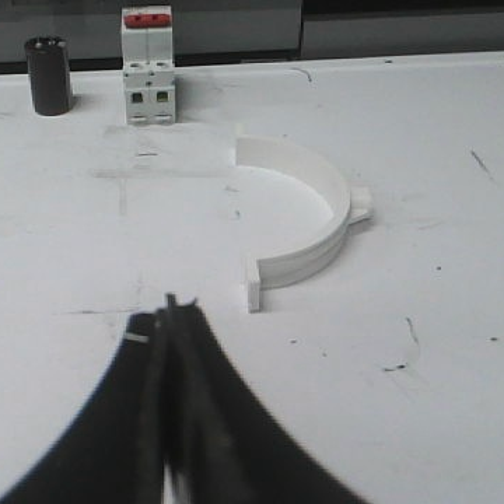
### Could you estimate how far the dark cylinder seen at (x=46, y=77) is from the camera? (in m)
Roughly 0.487 m

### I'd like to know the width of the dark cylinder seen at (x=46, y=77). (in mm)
Roughly 28 mm

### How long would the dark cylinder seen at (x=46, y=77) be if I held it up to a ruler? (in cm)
Roughly 5.6 cm

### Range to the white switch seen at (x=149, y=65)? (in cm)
Roughly 46.9 cm

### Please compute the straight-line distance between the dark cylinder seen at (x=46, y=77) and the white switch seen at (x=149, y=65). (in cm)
Roughly 7.5 cm

